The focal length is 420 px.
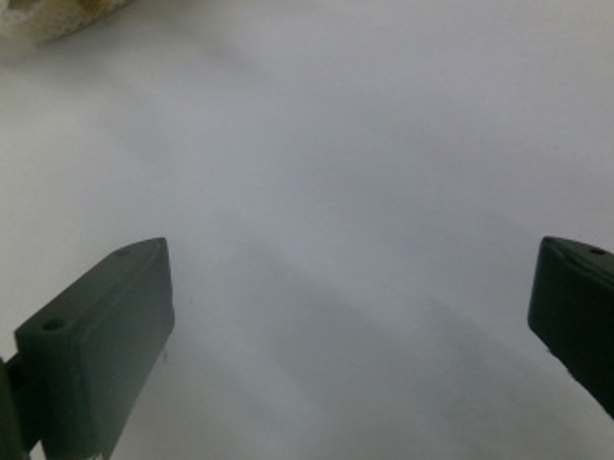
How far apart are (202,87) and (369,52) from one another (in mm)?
74

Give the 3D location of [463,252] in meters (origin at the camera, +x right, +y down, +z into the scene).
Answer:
(0.052, 0.007, 0.138)

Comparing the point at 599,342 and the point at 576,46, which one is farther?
the point at 576,46

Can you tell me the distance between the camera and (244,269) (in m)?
0.140

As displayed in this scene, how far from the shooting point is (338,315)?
0.131 meters

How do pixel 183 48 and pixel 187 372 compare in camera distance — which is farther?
pixel 183 48

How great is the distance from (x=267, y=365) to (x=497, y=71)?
5.89 inches

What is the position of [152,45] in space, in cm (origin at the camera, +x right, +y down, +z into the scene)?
(-7.2, -8.6, 19.3)

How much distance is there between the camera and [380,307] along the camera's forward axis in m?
0.131

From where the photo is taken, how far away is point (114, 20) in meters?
0.203

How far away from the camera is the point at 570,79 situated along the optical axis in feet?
0.558

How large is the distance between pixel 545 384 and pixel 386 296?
0.051 metres

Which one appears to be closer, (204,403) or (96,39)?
(204,403)

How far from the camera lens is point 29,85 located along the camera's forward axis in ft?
0.609

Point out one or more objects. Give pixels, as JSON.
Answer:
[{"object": "cloth", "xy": [50, 16]}]

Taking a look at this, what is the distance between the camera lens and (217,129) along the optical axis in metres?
0.168

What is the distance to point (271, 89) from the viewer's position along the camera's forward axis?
176 millimetres

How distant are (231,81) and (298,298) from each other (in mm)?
102
